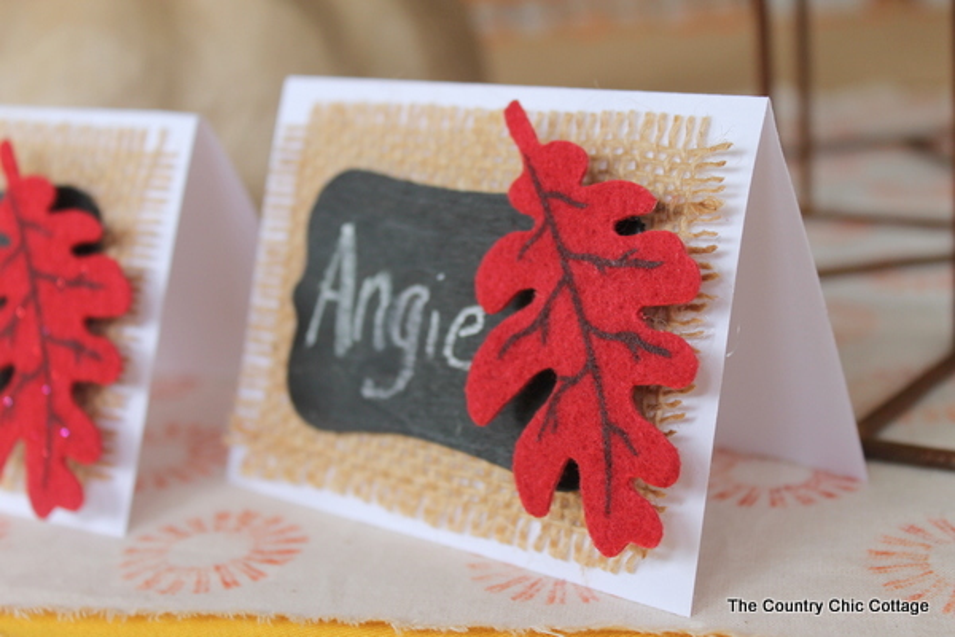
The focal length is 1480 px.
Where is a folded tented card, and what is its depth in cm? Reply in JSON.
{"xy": [530, 322], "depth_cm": 28.2}
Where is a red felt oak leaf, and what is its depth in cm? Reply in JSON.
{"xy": [583, 338], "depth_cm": 27.7}
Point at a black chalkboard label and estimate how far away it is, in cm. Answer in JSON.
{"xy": [400, 314], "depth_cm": 31.0}
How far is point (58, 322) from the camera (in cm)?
31.8
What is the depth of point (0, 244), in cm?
33.4
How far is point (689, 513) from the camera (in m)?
0.274
